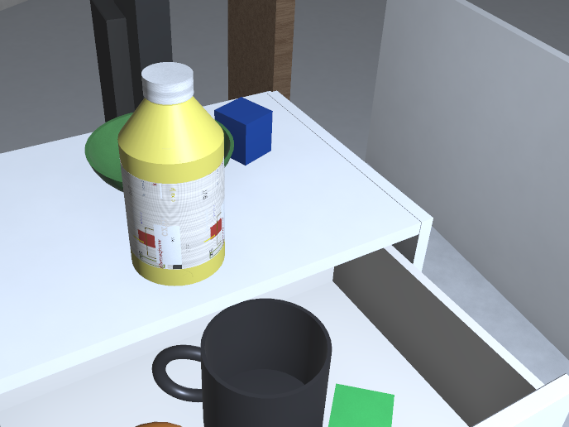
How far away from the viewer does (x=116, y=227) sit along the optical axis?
1.657 ft

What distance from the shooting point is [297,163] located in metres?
0.586

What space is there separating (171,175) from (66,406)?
228 mm

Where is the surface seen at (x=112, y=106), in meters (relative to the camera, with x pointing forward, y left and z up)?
(2.457, 0.620, 0.387)

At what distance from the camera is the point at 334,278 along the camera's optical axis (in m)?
0.641

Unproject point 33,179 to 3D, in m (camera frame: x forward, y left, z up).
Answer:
(0.548, 0.202, 0.027)

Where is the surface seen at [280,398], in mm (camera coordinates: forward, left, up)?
(438, 2, -119)

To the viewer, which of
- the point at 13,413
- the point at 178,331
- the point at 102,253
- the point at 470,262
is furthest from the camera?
the point at 470,262

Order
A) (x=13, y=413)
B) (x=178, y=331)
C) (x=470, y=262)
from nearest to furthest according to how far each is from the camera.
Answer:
(x=13, y=413) → (x=178, y=331) → (x=470, y=262)

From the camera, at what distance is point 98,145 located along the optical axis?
1.806 ft

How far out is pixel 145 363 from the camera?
1.824ft

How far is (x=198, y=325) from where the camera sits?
1.901 ft

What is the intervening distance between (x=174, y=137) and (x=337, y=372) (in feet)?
0.850

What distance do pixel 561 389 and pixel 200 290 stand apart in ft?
0.776

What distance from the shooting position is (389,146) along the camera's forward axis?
1646 millimetres

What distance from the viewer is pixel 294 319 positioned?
0.510 m

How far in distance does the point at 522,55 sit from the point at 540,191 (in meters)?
0.243

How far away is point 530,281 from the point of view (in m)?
1.297

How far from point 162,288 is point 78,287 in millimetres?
56

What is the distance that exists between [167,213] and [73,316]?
0.090m

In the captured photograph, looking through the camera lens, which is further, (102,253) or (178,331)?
(178,331)
